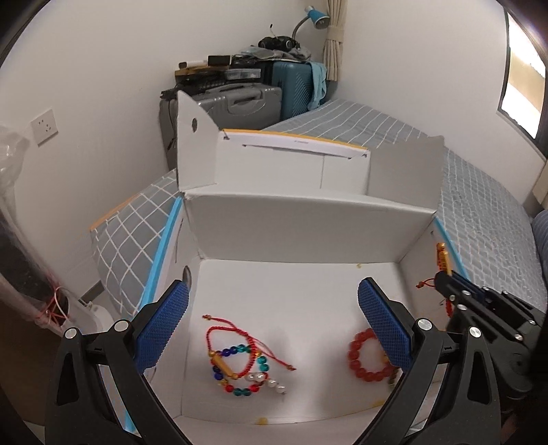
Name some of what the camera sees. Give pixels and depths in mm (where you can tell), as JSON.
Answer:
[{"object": "wall socket", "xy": [45, 126]}, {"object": "blue lamp", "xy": [316, 15]}, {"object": "red bead bracelet", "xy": [366, 356]}, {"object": "box", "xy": [308, 219], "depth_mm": 235}]

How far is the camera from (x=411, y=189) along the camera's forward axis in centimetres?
29.1

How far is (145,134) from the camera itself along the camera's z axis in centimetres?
62.5

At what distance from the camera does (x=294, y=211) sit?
8.92 inches

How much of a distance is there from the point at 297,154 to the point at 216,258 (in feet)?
0.89

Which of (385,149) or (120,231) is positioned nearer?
(120,231)

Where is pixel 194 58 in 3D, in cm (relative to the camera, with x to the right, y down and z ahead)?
(-30.7, -65.3, 58.7)

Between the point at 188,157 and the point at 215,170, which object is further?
the point at 215,170

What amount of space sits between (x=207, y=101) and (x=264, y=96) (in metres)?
0.27

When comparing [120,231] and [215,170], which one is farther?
[215,170]

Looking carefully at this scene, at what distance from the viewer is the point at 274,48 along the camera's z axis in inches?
27.99

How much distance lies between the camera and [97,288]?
2.257 feet

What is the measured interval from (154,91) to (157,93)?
0.58 inches

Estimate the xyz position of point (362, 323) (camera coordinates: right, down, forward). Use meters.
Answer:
(0.119, 0.131, 0.241)

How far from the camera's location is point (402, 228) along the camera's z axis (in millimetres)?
250

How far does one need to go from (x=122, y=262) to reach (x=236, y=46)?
96.7 centimetres

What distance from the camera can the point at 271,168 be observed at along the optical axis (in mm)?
421

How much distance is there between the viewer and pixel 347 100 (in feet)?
3.32
